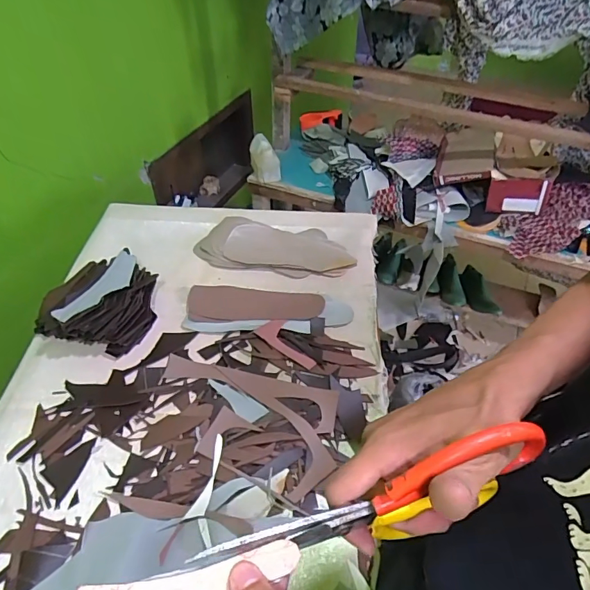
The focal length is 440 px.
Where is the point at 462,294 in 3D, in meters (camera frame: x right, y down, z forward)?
(0.538, -0.003, 1.413)

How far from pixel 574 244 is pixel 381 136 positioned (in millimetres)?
624

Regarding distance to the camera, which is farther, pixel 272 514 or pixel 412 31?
pixel 412 31

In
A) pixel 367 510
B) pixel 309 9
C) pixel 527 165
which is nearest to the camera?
pixel 367 510

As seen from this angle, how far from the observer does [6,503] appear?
0.573m

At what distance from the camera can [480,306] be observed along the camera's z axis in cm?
140.9

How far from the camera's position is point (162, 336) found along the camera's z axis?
2.497ft

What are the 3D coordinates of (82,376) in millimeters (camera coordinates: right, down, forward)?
(-343, 131, 709)

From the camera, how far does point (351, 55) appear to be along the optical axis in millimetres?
1910

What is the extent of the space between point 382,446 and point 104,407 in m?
0.526

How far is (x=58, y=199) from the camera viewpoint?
110.2 centimetres

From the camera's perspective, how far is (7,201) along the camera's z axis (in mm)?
1036

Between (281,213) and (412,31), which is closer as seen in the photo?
(281,213)

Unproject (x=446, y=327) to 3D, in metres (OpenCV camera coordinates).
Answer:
(0.566, 0.121, 1.639)

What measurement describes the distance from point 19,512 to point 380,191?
0.993 m

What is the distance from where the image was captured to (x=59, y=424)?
64.9cm

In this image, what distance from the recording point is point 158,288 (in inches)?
32.89

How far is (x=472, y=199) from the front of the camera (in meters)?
1.205

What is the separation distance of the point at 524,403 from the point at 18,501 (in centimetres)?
62.1

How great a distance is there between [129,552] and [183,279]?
473 millimetres

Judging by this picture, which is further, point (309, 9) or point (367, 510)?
point (309, 9)

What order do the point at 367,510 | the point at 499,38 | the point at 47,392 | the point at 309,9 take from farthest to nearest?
the point at 309,9 → the point at 499,38 → the point at 47,392 → the point at 367,510

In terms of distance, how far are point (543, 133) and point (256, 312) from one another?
799mm
